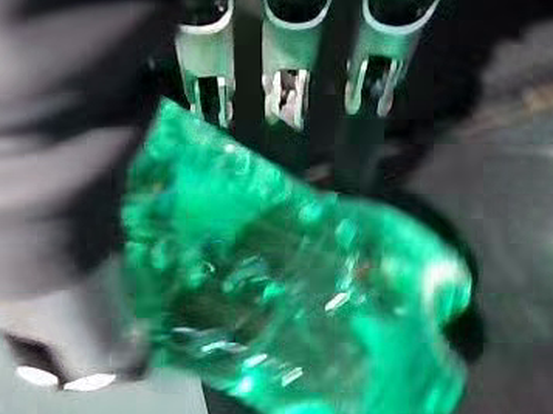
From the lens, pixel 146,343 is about 9.6 centimetres away.
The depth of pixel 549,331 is 16.2 centimetres.
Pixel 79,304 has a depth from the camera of 7.4 centimetres.
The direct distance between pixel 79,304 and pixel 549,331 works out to 14.6 centimetres.
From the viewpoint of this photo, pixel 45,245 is 6.3 centimetres away.
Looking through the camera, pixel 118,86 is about 5.5 centimetres away.
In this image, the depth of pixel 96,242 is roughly 6.8 centimetres.
